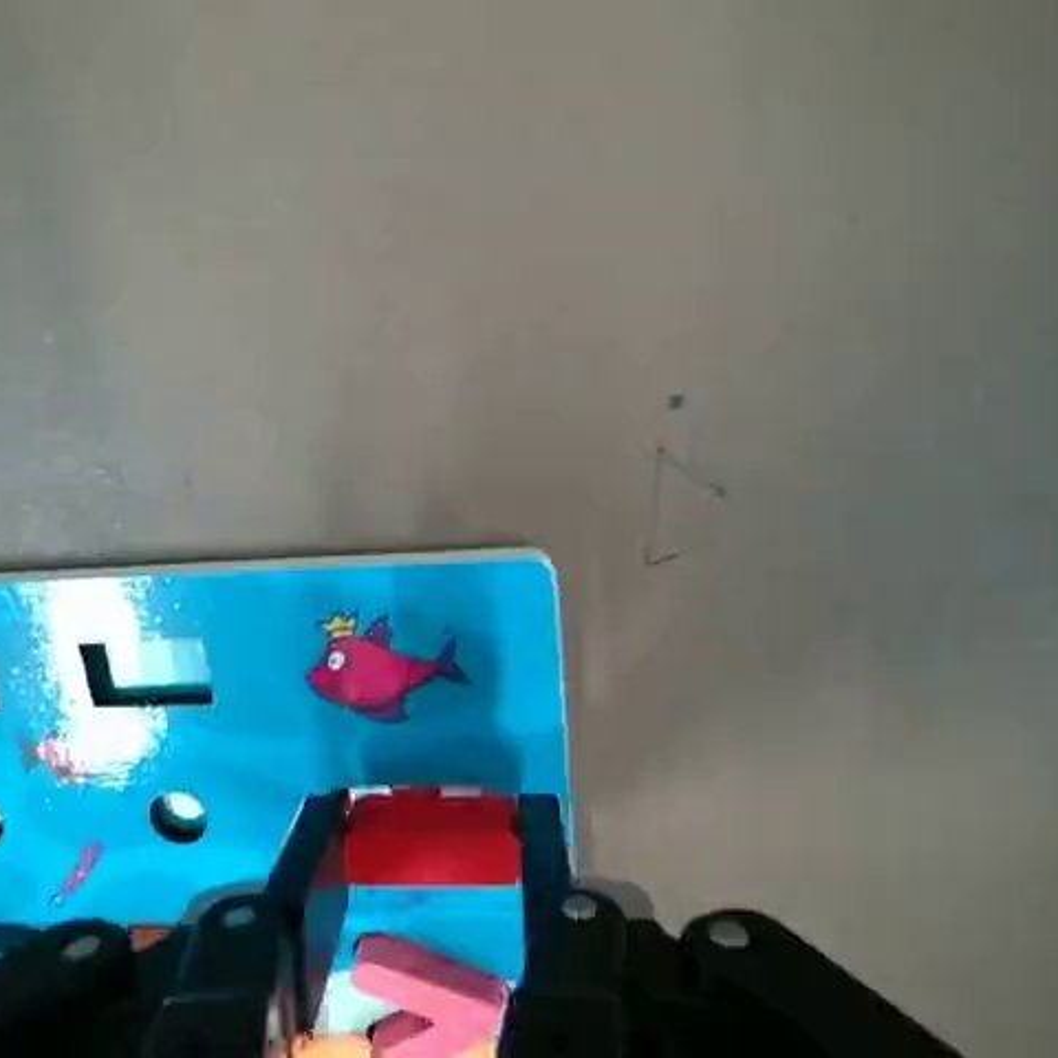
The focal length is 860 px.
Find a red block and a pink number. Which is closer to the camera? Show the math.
Red block: at (433, 838), depth ≈ 14.9 cm
Pink number: at (433, 999), depth ≈ 18.1 cm
Comparison: 14.9 < 18.1
Answer: red block
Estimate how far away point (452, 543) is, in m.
0.161
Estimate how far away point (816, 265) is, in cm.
14.2
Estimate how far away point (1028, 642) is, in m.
0.159
